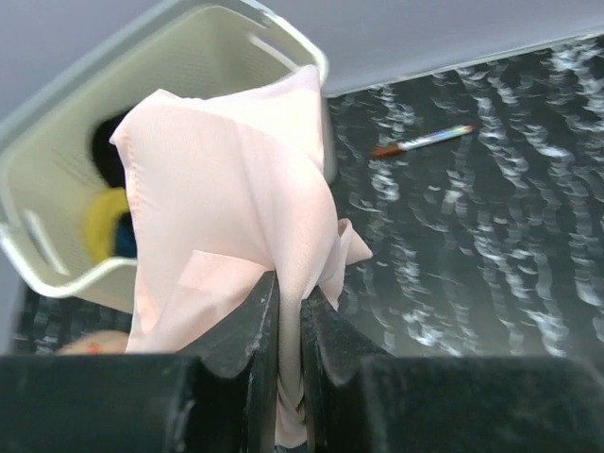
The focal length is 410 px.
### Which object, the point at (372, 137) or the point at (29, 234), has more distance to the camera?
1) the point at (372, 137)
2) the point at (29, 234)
1

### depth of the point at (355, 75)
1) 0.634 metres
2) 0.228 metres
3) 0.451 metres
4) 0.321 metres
1

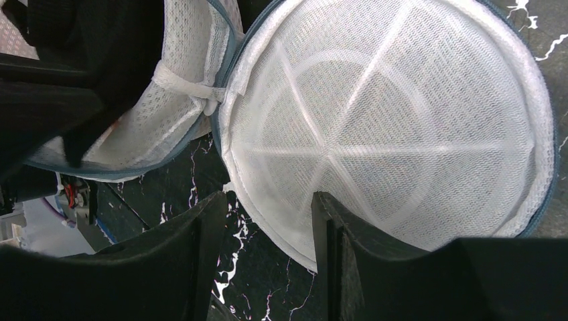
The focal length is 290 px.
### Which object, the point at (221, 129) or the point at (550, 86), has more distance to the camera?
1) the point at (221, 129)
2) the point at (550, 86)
1

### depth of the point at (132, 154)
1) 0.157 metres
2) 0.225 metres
1

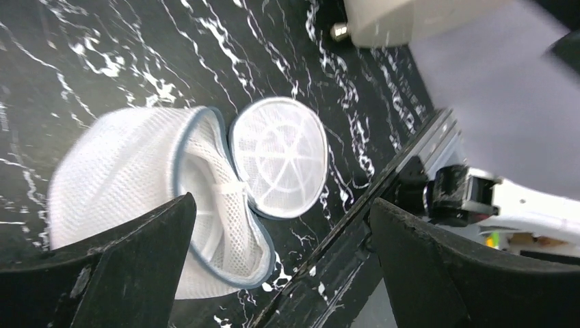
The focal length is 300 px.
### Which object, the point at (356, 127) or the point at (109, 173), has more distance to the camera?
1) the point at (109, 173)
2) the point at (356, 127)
2

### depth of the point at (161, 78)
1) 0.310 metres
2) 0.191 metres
1

